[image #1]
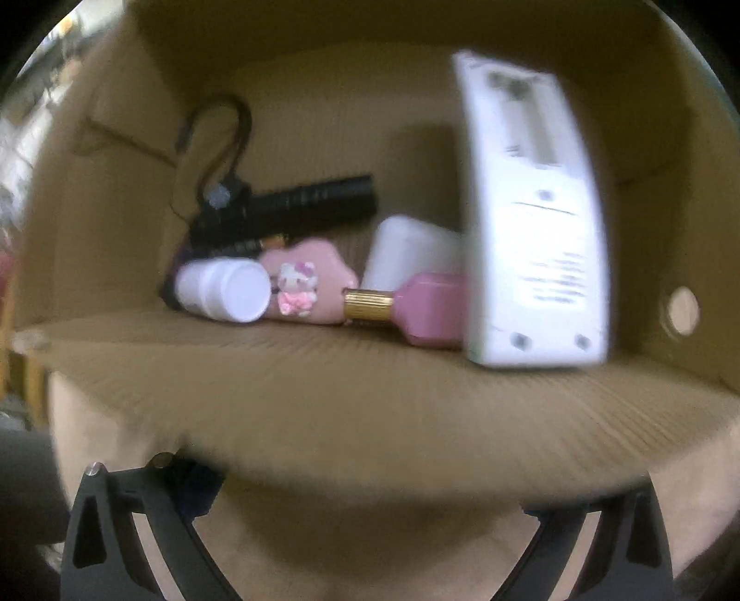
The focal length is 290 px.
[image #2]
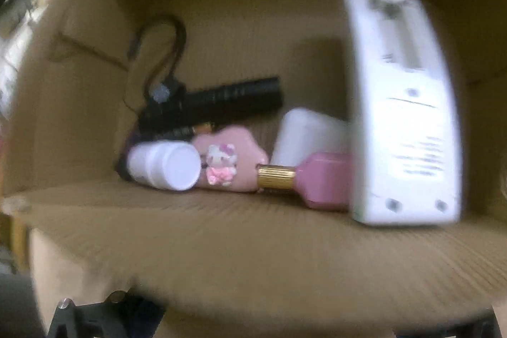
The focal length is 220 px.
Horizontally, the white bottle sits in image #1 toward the left.
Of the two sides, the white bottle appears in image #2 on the left.
